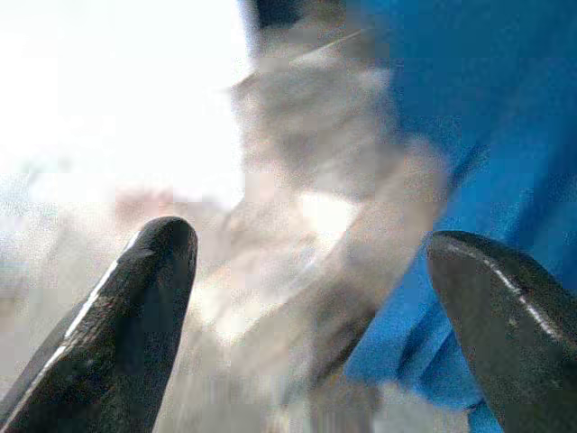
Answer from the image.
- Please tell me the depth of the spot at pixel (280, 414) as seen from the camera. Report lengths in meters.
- around 0.645 m
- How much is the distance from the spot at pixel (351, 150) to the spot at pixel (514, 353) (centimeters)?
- around 86.6 cm
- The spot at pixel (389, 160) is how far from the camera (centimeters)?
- around 89.4 cm
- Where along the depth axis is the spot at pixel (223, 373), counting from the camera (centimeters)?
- around 67.6 cm
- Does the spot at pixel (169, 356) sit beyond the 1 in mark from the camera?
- yes
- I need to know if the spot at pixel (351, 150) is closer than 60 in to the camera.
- yes
